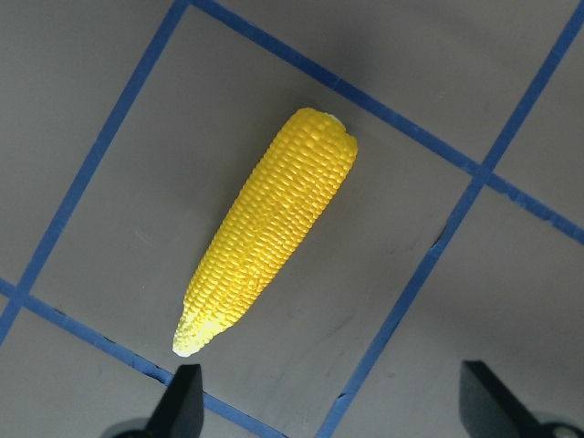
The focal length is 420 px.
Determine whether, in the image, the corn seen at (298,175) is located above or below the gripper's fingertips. Above.
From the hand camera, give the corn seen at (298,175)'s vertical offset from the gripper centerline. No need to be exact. Up by 3 inches.
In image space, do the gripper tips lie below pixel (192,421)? No.
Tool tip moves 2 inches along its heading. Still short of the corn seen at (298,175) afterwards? Yes.
